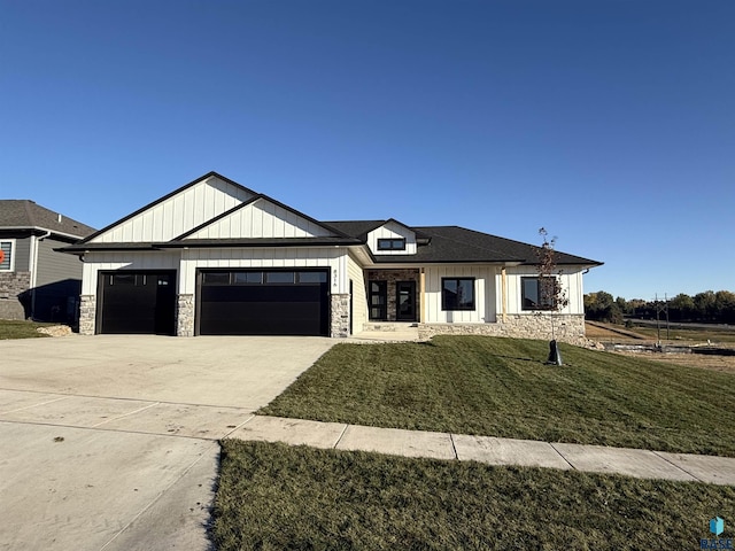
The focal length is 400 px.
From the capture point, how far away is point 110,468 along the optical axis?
12.0 ft

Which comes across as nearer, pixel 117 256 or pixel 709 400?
pixel 709 400

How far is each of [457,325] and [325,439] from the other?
15.4 meters

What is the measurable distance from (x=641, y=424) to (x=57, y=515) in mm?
7037

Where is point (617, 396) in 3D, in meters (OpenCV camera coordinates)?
(4.81, 2.33, 7.64)

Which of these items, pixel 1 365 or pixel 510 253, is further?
pixel 510 253

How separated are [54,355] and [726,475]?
13043mm

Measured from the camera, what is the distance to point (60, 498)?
3135mm

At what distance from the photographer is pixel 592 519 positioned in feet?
10.1

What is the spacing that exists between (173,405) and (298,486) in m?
3.25

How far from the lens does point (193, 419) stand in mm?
5176

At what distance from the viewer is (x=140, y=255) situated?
1658 cm

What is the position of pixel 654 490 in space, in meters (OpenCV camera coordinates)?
(2.65, 1.99, 3.66)

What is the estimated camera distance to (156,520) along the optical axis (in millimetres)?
2900

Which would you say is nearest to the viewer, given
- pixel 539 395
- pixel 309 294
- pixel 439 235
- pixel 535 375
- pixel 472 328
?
pixel 539 395

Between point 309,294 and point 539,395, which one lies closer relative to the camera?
point 539,395

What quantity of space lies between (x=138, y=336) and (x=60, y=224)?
1229 centimetres

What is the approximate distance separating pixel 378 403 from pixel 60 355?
28.7ft

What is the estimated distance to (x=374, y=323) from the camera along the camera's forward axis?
63.8 feet

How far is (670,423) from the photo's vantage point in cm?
607

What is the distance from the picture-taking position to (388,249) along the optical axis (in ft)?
70.5

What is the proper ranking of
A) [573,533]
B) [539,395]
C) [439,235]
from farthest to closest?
[439,235]
[539,395]
[573,533]

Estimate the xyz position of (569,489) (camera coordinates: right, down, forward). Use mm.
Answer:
(1826, 1940, 3594)
